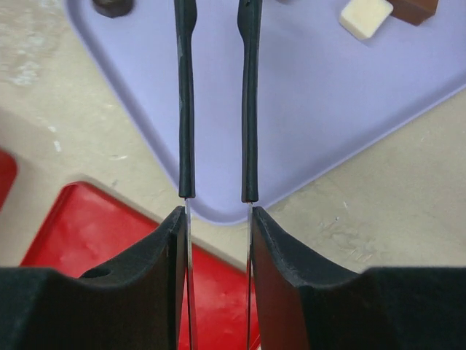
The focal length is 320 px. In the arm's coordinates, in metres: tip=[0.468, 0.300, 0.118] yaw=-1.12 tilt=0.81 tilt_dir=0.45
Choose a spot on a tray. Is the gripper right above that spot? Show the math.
Tray: pixel (346, 87)
Going straight down, the gripper lands at: (221, 189)
Error right in the picture ≈ 0.096 m
Error up in the picture ≈ 0.077 m
Picture right, in the arm's axes = (cos(yaw), sin(yaw)) = (cos(-1.12), sin(-1.12)) = (0.436, -0.900)
Picture up, in the arm's axes = (-sin(yaw), cos(yaw)) = (0.900, 0.436)
Move = error right × picture right + error up × picture up = 0.096 × (0.436, -0.900) + 0.077 × (0.900, 0.436) = (0.111, -0.053) m
New position = tip + move = (0.468, 0.300) + (0.111, -0.053) = (0.579, 0.247) m
Distance to move = √(0.111² + (-0.053)²) = 0.123 m
Lined up (within 0.02 m)? 0.123 ≥ 0.02, so no
